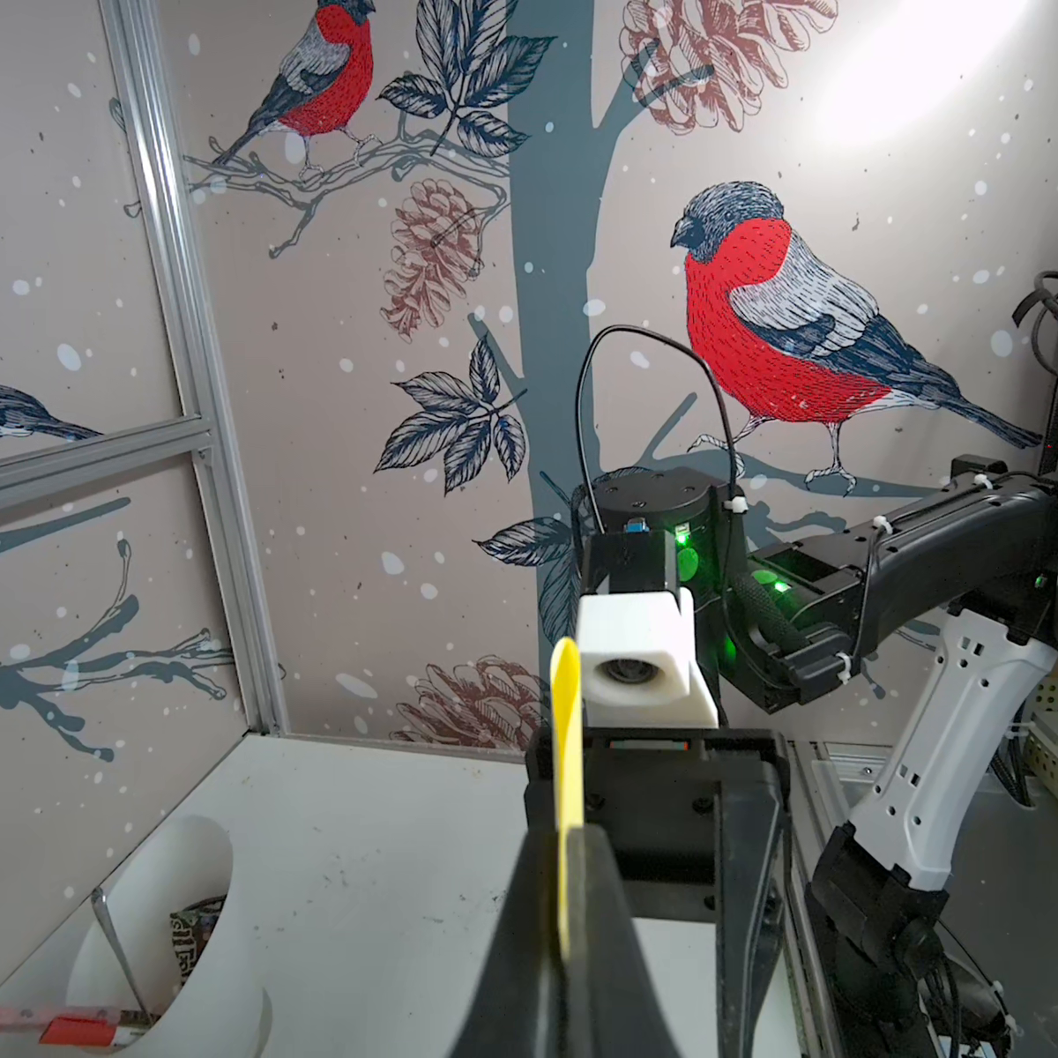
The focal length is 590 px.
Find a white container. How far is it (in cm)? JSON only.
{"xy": [176, 872], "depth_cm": 48.0}
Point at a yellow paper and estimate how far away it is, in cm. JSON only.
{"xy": [570, 685], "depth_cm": 11.1}
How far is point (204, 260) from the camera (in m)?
0.730
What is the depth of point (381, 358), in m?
0.737
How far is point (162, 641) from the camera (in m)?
0.774
